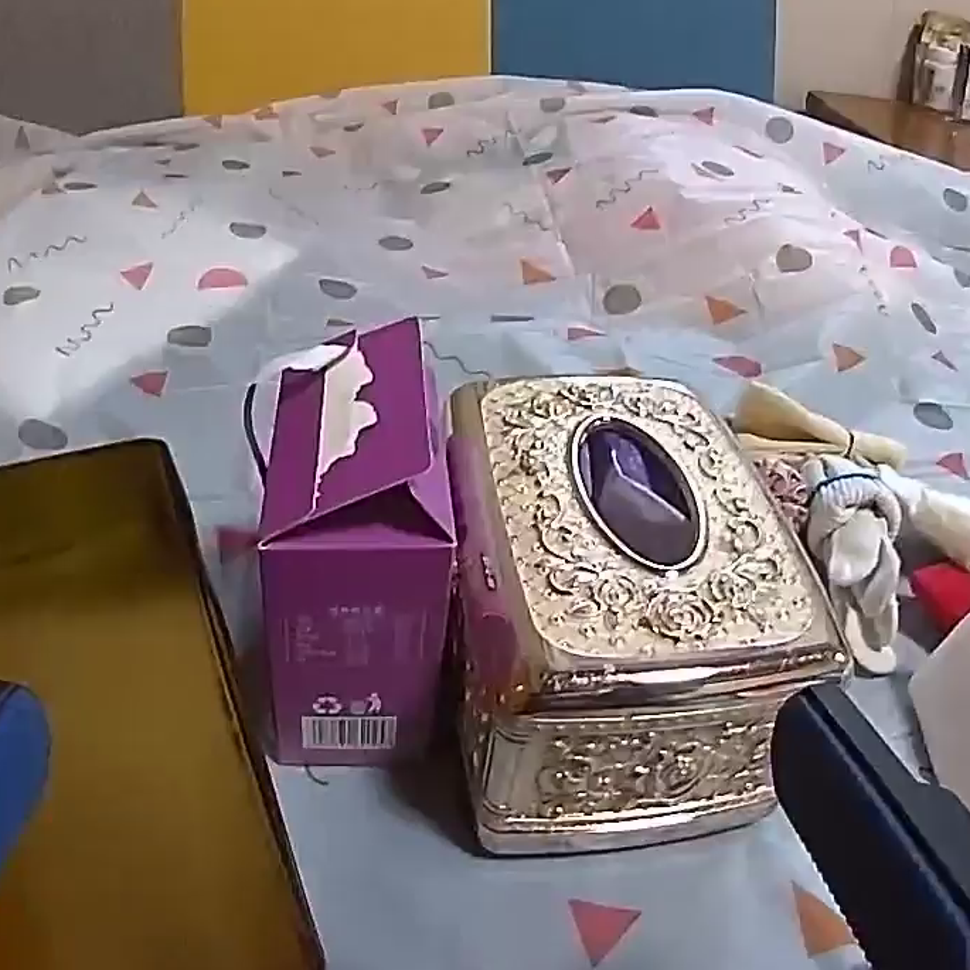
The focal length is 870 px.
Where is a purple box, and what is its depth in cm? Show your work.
Pixel: (356, 543)
Endpoints: (257, 551), (452, 535)
Apparent size = √((452 − 257)² + (551 − 535)²) = 196 px
Physical size ≈ 5.9 cm
Depth = focal length × physical size ÷ apparent size = 870 × 5.9 ÷ 196 = 26.2 cm
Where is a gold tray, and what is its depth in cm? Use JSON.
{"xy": [143, 939], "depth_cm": 25.2}
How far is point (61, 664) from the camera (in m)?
0.353
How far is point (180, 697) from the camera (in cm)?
34.2
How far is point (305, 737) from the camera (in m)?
0.307
